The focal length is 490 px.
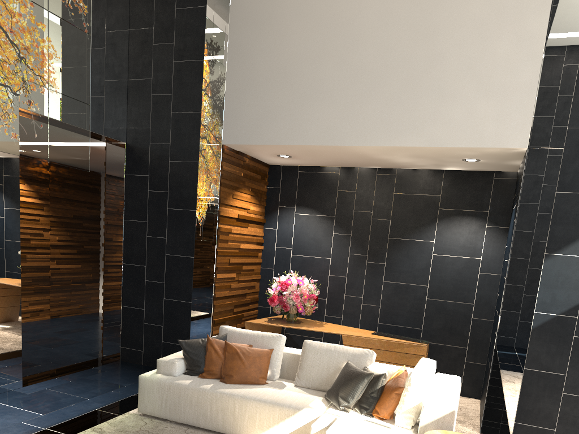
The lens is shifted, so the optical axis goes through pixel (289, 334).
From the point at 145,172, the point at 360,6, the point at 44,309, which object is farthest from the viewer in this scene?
the point at 44,309

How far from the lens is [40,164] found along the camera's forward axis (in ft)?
27.4

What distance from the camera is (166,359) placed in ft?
15.1

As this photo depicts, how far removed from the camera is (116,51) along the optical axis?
225 inches

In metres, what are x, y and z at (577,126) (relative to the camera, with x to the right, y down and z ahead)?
(2.56, -1.85, 4.34)

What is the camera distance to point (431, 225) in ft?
20.1

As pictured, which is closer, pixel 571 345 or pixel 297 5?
pixel 571 345

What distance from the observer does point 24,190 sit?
8138mm

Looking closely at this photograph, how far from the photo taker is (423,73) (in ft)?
15.5

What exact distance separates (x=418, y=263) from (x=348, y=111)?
83.4 inches

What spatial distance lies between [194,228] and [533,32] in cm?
393

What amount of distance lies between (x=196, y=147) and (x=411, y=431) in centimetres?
410

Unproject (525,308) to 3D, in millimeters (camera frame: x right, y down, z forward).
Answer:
(2269, -249, 4698)

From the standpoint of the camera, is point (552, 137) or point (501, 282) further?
point (501, 282)

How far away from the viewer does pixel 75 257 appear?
938 cm

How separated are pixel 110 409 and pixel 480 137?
442cm

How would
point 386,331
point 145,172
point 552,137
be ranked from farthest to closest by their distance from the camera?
point 386,331 → point 145,172 → point 552,137

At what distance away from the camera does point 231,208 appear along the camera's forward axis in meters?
6.01

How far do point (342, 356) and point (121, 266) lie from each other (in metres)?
3.46

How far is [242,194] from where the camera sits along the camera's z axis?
6.23 meters

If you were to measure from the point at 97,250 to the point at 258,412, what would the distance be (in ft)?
23.5

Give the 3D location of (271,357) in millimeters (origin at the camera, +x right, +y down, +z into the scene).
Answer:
(-172, 226, 4710)

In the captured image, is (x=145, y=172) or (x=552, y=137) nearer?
(x=552, y=137)
